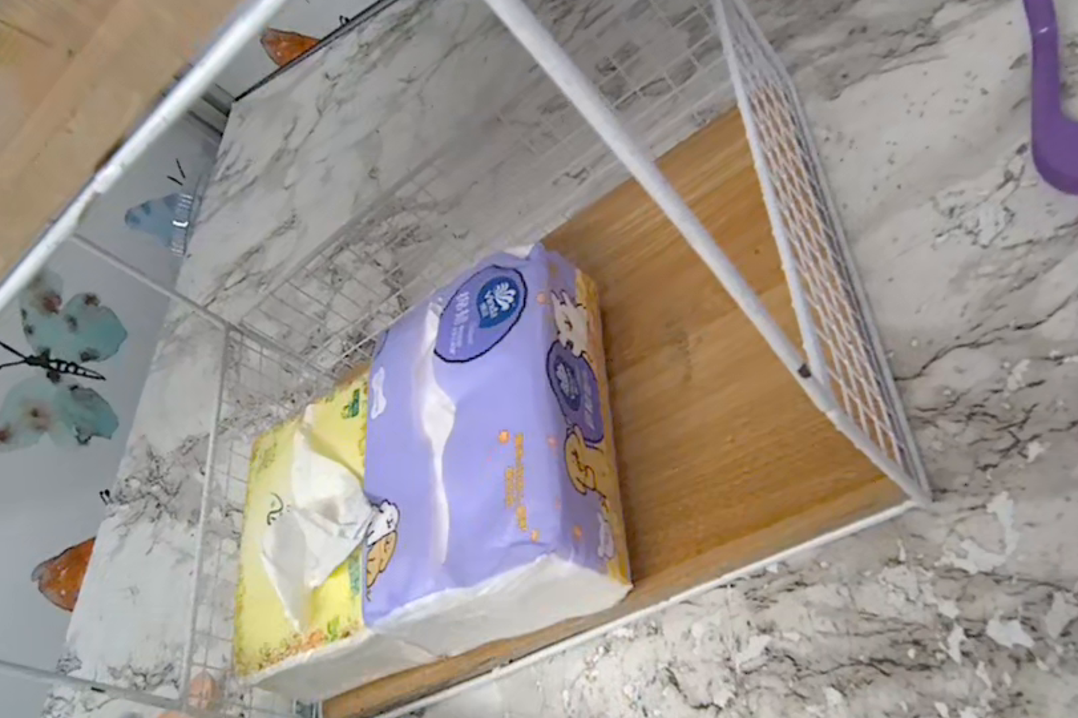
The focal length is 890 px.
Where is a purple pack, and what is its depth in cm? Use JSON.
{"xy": [495, 541], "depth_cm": 31.4}
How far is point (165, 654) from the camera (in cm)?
56.2
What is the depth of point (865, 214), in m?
0.349
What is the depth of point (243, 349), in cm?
63.7
